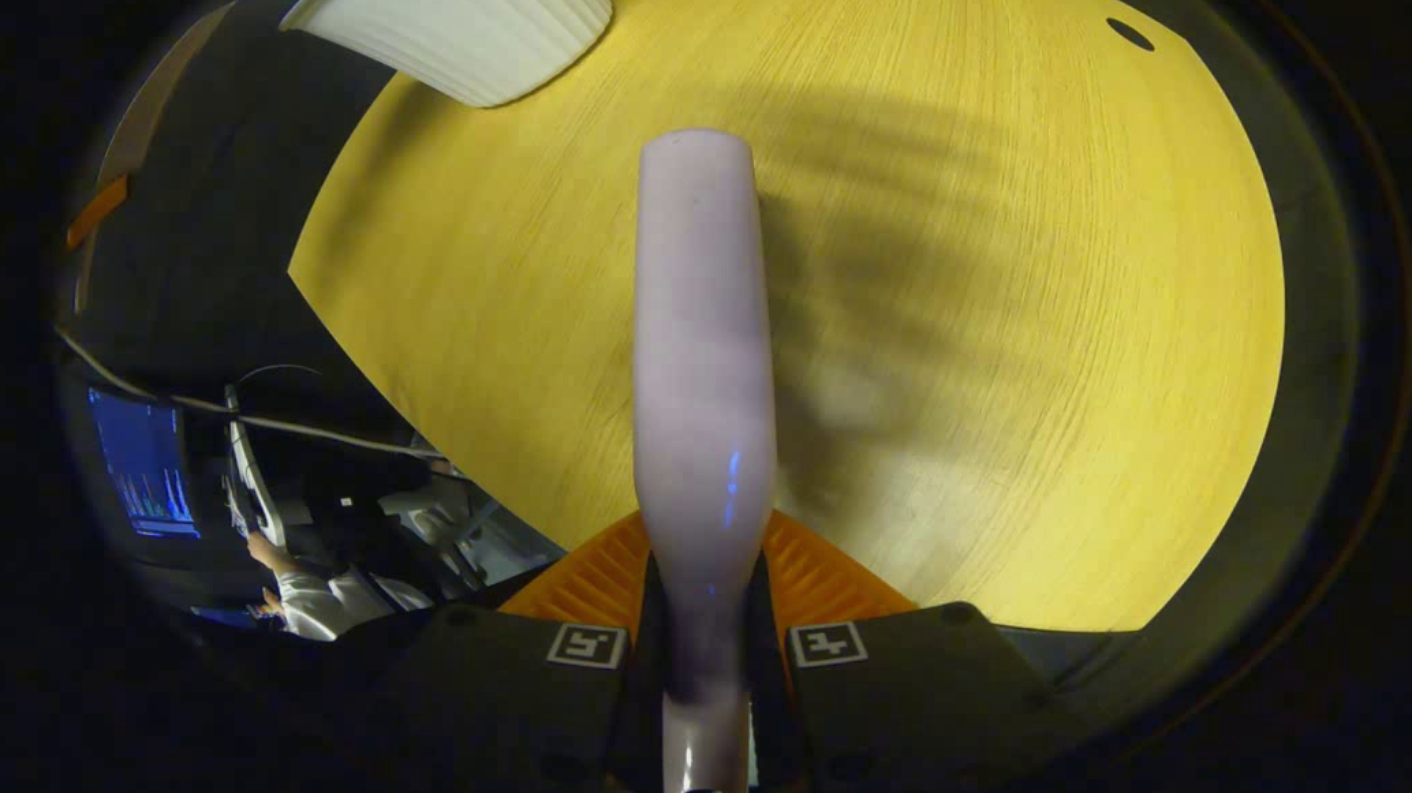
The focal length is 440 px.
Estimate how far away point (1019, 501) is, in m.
0.153
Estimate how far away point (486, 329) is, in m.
0.257
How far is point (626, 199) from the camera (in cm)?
23.2
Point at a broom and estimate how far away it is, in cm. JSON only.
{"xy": [701, 345], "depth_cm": 10.0}
